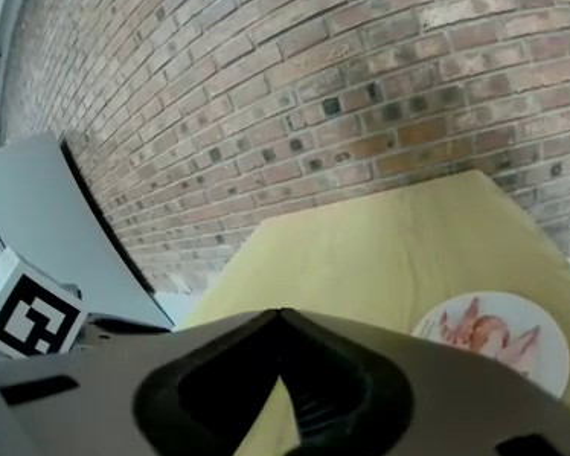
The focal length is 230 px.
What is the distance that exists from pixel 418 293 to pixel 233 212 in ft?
2.049

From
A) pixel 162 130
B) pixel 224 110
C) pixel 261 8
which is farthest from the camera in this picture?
pixel 162 130

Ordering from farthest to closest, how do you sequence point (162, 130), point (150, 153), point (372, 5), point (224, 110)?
point (150, 153) → point (162, 130) → point (224, 110) → point (372, 5)

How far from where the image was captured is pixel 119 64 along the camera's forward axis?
0.583 meters

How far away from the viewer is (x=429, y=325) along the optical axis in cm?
22.1

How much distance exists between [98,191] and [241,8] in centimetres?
118.1

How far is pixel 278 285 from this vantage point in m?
0.411

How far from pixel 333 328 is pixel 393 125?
0.523 metres

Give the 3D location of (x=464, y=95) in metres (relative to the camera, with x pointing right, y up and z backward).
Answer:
(0.399, 0.276, -0.377)

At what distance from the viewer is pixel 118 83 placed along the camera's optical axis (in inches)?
24.71

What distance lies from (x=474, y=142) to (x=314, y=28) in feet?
1.496

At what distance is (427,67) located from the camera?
374 mm

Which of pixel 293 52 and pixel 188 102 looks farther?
pixel 188 102

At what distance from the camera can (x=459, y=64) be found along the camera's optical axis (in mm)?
345

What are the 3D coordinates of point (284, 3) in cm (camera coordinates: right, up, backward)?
(0.2, 50.8, -37.7)

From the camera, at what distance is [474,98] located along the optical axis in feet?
1.218

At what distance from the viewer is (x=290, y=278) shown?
0.418 meters

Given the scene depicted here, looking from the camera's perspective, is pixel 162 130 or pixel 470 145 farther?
pixel 162 130

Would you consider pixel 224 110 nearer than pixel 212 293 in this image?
No

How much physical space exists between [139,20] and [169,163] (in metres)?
0.508

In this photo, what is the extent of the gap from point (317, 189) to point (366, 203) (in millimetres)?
144

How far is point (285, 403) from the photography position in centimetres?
22.3

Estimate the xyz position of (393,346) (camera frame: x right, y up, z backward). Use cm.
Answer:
(3.7, -4.2, -7.3)
